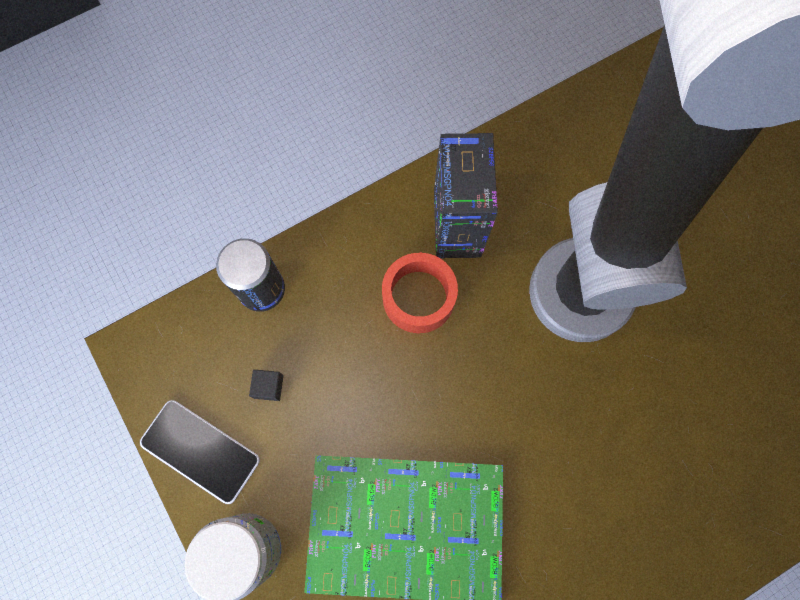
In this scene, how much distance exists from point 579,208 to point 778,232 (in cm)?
40.8

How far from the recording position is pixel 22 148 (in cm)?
174.1

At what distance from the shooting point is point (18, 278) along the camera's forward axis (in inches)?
65.10

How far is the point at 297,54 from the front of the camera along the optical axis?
1810 mm

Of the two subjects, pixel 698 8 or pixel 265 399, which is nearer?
pixel 698 8

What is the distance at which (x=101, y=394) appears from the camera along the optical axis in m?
1.583

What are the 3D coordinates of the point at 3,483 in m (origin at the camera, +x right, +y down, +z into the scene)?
(-0.894, 0.414, 1.532)

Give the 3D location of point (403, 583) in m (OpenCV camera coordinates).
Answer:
(0.004, 0.350, 0.840)

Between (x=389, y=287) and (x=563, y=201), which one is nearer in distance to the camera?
(x=389, y=287)

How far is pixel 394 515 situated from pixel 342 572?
0.306 ft

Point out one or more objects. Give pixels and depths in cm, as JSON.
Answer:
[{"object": "can", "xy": [250, 274], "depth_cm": 82.6}, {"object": "book", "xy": [405, 529], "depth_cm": 85.6}]

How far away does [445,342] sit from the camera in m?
0.929

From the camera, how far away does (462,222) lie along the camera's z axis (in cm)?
82.5

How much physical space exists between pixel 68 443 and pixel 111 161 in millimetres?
704

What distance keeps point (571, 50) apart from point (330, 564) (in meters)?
1.490

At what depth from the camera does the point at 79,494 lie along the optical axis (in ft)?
5.008

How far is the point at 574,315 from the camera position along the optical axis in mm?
903

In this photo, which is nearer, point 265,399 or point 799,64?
point 799,64
